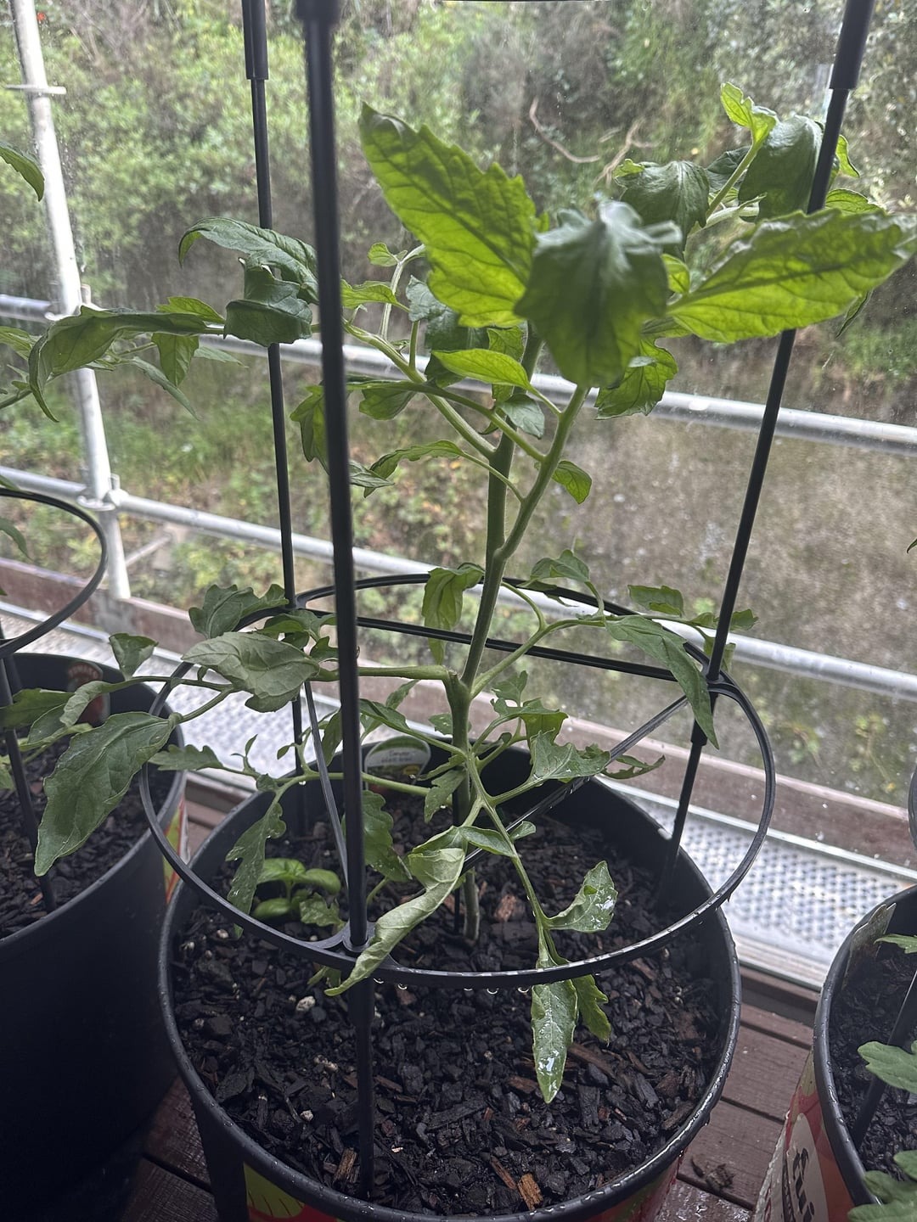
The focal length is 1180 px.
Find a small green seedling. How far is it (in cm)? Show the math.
Location: (299, 894)
Opposite edges: (258, 880), (336, 905)
Size in pixels = √((336 - 258)² + (905 - 880)²) = 82 px
Physical size ≈ 5.0 cm
Depth = focal length × physical size / size in pixels = 1180 × 5.0 / 82 = 72.0 cm
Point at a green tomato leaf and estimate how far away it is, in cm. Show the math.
Location: (455, 216)
Opposite edges: (367, 107), (516, 319)
Size in pixels = √((516 - 367)² + (319 - 107)²) = 259 px
Physical size ≈ 9.2 cm
Depth = focal length × physical size / size in pixels = 1180 × 9.2 / 259 = 41.9 cm
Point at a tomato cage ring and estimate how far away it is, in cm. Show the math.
Location: (503, 979)
Opposite edges: (170, 861), (772, 783)
Size in pixels = √((772 - 170)² + (861 - 783)²) = 607 px
Physical size ≈ 26.3 cm
Depth = focal length × physical size / size in pixels = 1180 × 26.3 / 607 = 51.1 cm
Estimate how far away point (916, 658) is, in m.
0.961
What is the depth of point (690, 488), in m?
0.998
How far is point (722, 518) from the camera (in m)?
1.003
